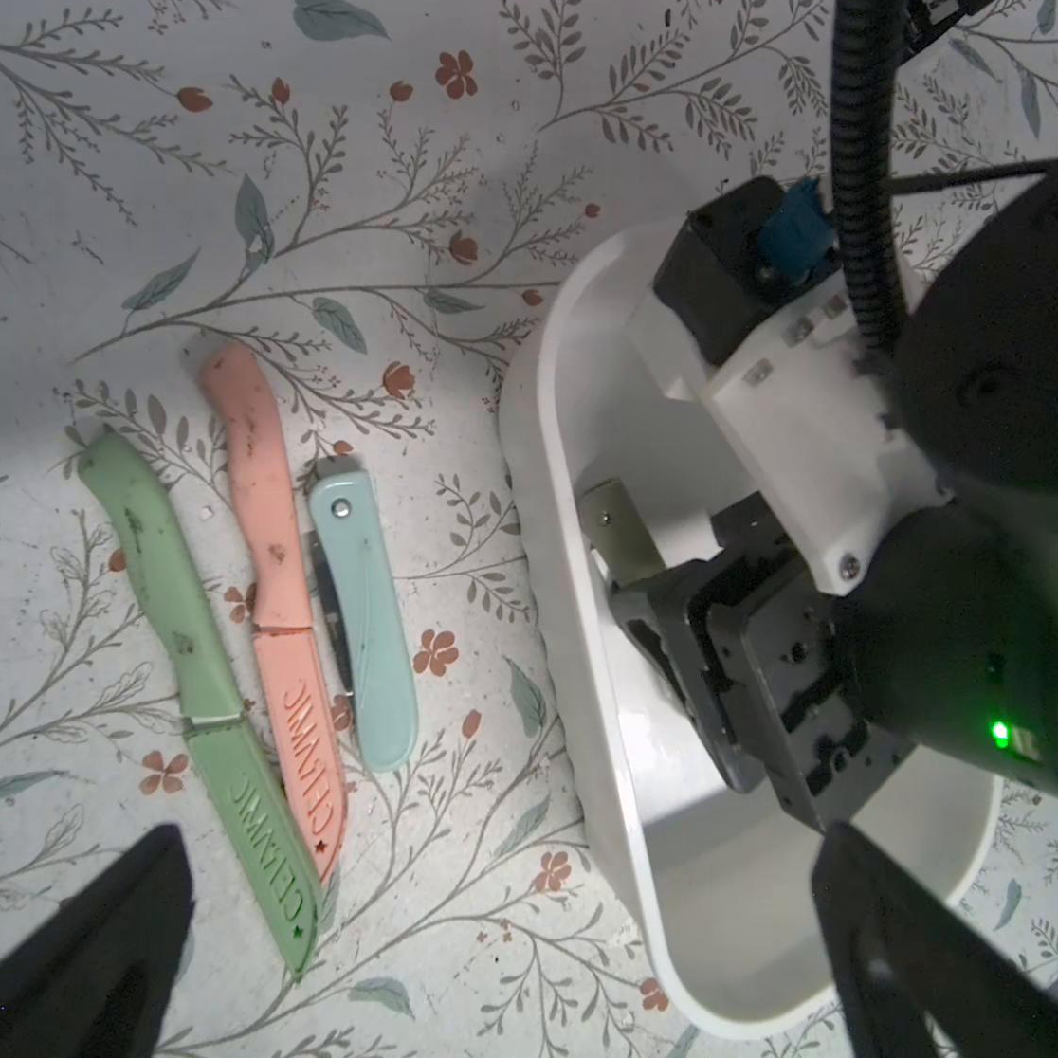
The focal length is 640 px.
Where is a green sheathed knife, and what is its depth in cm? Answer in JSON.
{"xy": [218, 656], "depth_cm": 19.8}
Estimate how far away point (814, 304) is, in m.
0.145
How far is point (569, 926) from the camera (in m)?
0.250
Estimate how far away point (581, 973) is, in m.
0.252
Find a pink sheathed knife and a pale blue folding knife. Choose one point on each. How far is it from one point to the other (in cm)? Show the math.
Pink sheathed knife: pixel (278, 596), depth ≈ 20.6 cm
Pale blue folding knife: pixel (363, 613), depth ≈ 21.5 cm
Difference across the image ≈ 2.7 cm
Depth difference = 21.5 - 20.6 = 0.9 cm
Distance = sqrt(difference across the image^2 + depth difference^2) = sqrt(2.7^2 + 0.9^2) = 2.8 cm
